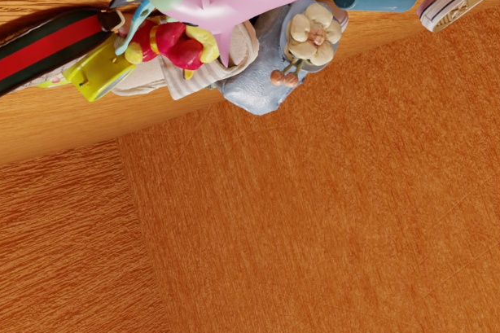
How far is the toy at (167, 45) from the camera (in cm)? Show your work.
Opposite edges: (134, 34), (217, 58)
Real span ≈ 10.4 cm
Apparent span = √((217 - 134)² + (58 - 34)²) = 86 px
Focal length ≈ 750 px
Depth = focal length · real span / apparent span = 750 · 10.4 / 86 = 90.7 cm
